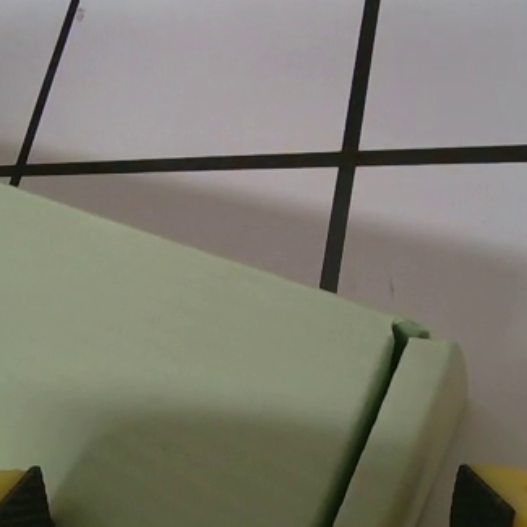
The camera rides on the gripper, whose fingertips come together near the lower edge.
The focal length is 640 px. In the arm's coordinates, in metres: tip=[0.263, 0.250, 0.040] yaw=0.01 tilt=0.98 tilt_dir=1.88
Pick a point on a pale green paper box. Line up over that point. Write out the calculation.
Pale green paper box: at (237, 430)
Spot straight below the gripper: (248, 502)
Gap right in the picture ≈ 0.002 m
Gap up in the picture ≈ 0.009 m
Picture right, in the arm's axes = (cos(yaw), sin(yaw)) = (cos(0.01), sin(0.01)) = (1.000, 0.010)
Picture up, in the arm's axes = (-sin(yaw), cos(yaw)) = (-0.010, 1.000)
Move = gap right × picture right + gap up × picture up = 0.002 × (1.000, 0.010) + 0.009 × (-0.010, 1.000) = (0.002, 0.009) m
New position = tip + move = (0.263, 0.250) + (0.002, 0.009) = (0.265, 0.259) m
Length of the move = √(0.002² + 0.009²) = 0.009 m
Already lined up (within 0.02 m)? 0.009 < 0.02, so yes
